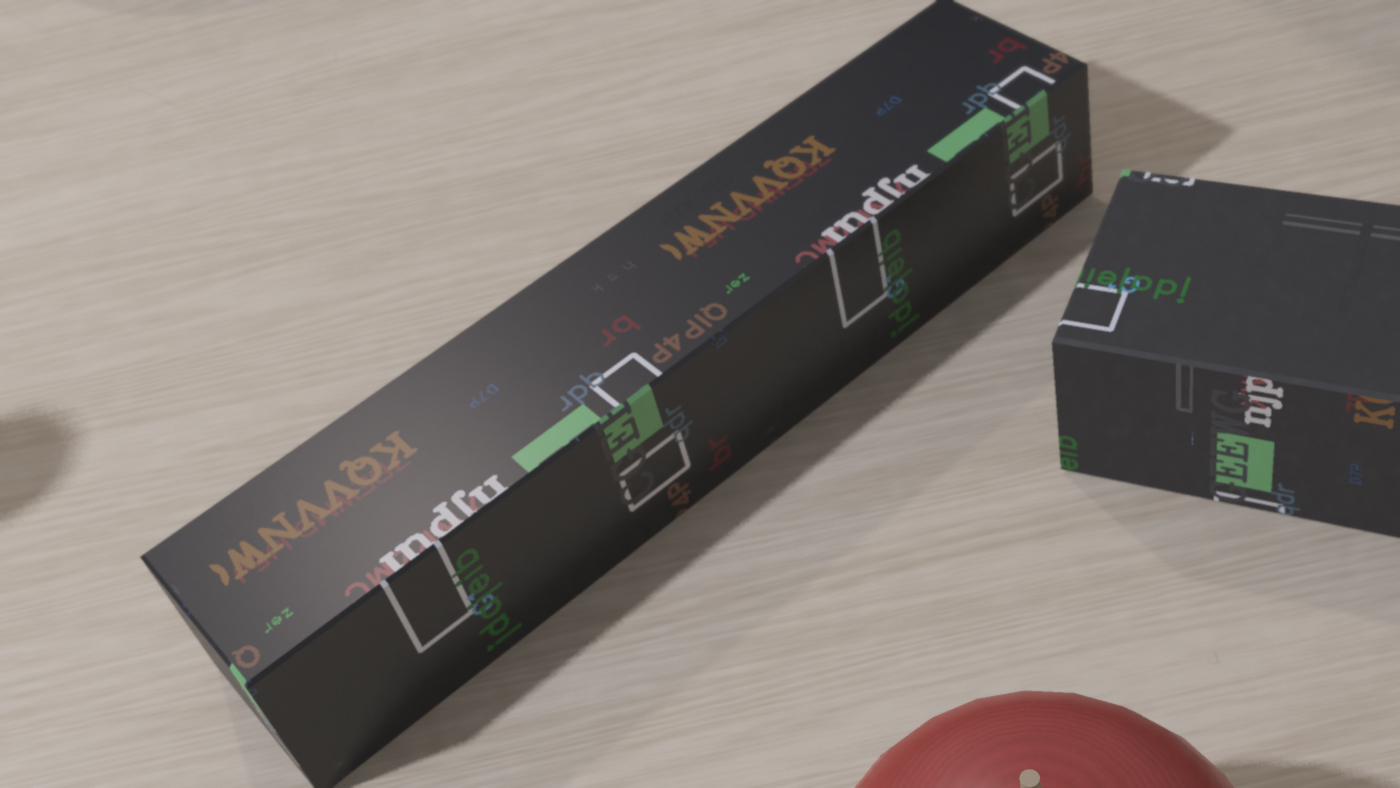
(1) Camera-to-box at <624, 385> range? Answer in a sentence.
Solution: The box at <624, 385> sits about 0.327 m away.
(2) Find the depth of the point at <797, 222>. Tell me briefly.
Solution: About 0.348 m from the camera.
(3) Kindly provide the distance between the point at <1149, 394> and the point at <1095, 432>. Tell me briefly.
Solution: Around 0.017 m.
